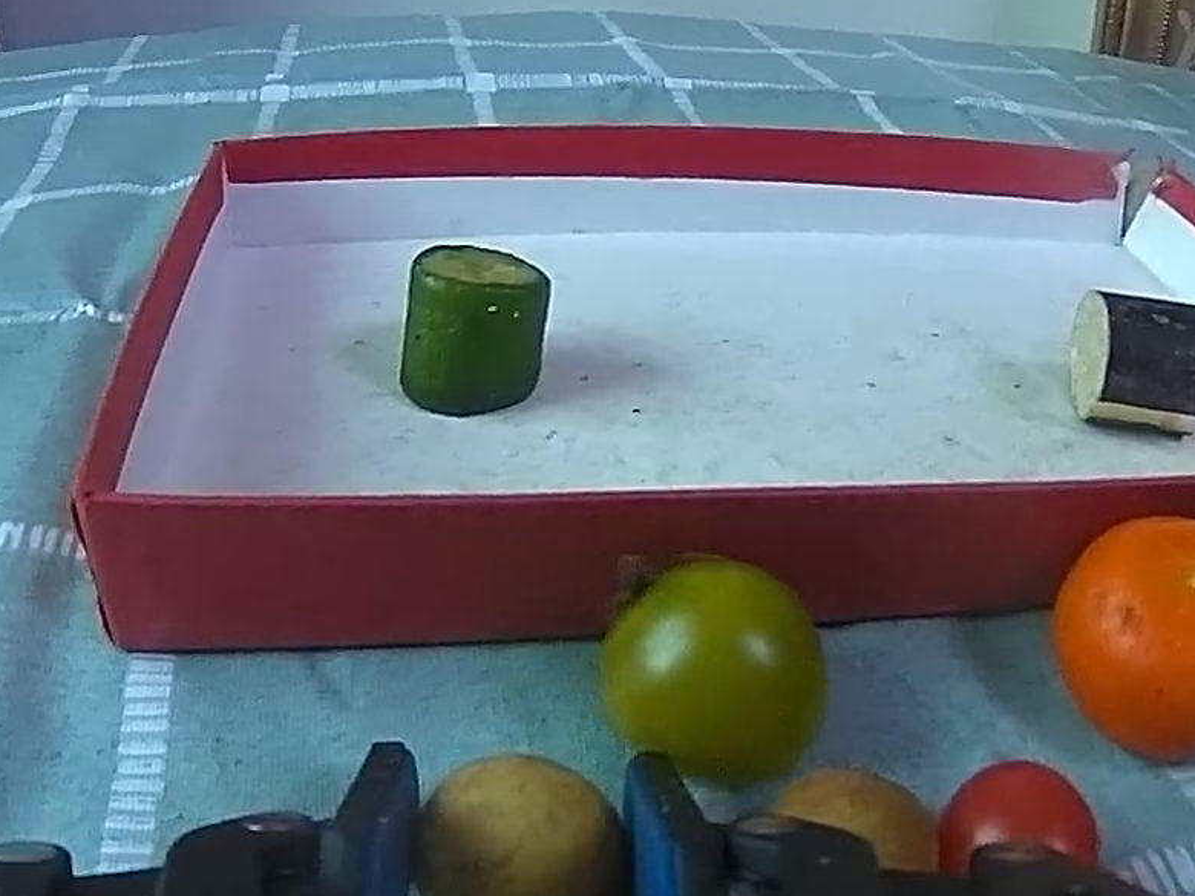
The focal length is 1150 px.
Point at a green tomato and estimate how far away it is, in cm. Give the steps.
Pixel: (714, 679)
Edges: (617, 619), (820, 720)
Apparent size = √((820 − 617)² + (720 − 619)²) = 227 px
Real size ≈ 3.4 cm
Distance from the camera = focal length × real size / apparent size = 1150 × 3.4 / 227 = 17.2 cm
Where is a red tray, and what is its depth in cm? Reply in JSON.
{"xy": [808, 340], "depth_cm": 29.2}
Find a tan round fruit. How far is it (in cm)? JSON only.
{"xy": [520, 858], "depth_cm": 12.9}
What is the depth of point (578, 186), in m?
0.340
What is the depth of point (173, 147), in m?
0.413
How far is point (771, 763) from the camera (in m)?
0.161
